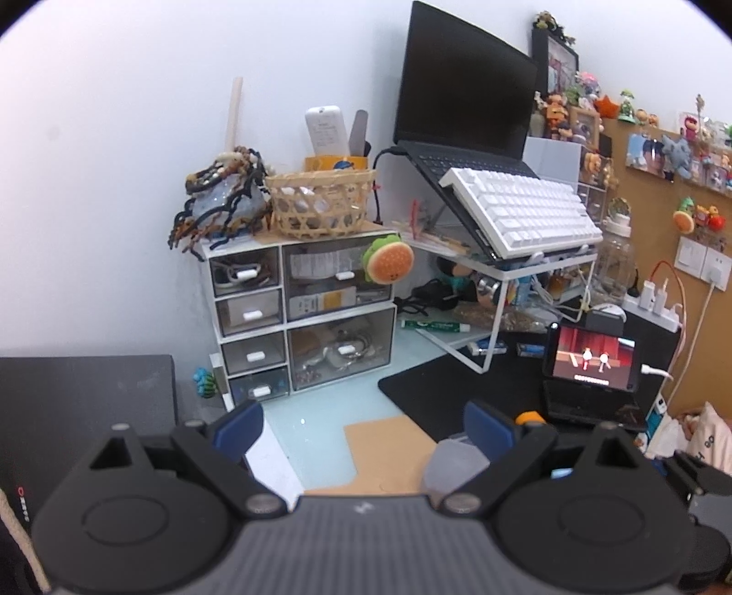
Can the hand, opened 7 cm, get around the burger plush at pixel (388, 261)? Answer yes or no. Yes
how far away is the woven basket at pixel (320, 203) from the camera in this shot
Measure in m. 0.296
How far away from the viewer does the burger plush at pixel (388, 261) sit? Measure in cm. 35.3
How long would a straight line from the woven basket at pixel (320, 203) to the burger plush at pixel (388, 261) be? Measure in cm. 9.7
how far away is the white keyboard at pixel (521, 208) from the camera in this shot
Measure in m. 0.384
